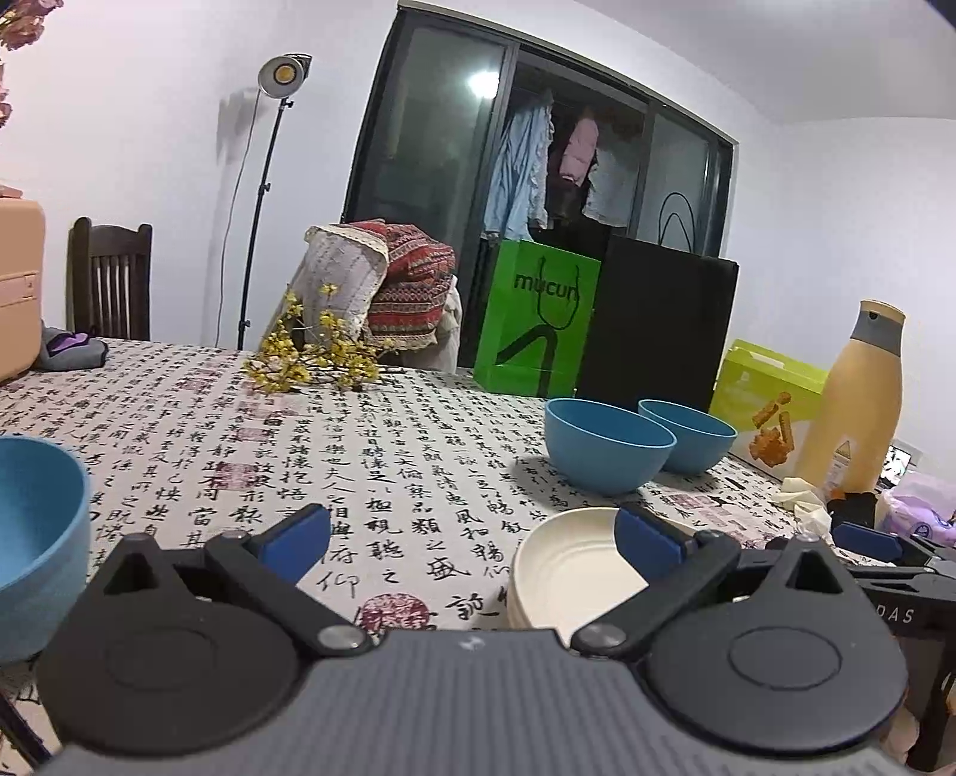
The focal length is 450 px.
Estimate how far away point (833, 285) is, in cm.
212.4
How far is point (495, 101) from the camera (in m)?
2.009
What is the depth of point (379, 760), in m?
0.036
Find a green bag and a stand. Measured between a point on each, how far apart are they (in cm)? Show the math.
Green bag: pixel (539, 308), depth ~ 77.4 cm
Stand: pixel (287, 103), depth ~ 145.5 cm
Offset in the image plane ~ 140.3 cm
Depth offset = 145.5 - 77.4 = 68.1 cm
Total distance = sqrt(offset in the image plane**2 + depth offset**2) = sqrt(140.3**2 + 68.1**2) = 156.0 cm
